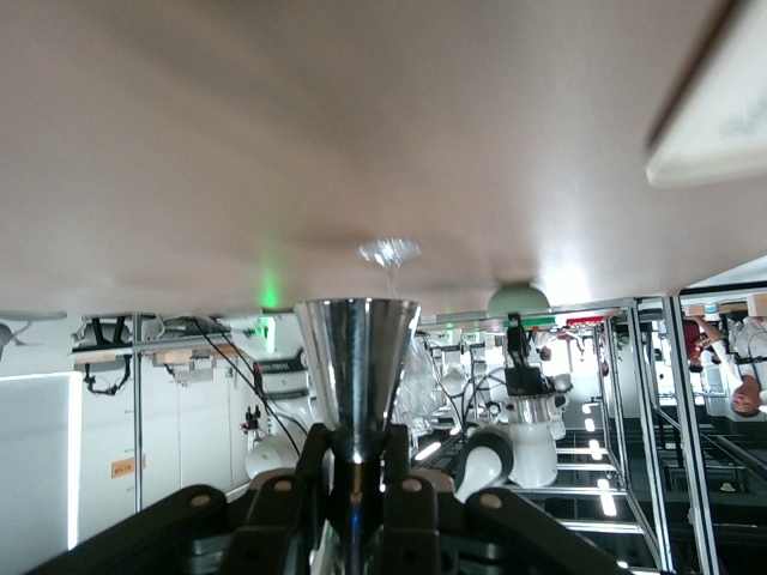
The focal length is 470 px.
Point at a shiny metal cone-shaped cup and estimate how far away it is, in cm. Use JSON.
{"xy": [355, 338], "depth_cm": 13.0}
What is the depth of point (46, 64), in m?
0.161
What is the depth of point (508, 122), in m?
0.233
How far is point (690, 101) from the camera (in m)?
0.218
